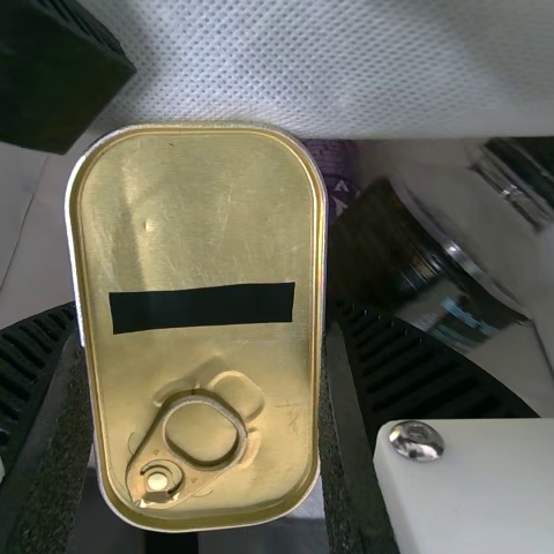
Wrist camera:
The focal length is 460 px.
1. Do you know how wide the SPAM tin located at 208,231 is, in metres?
about 0.054 m
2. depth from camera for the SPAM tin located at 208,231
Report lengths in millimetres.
about 99 mm
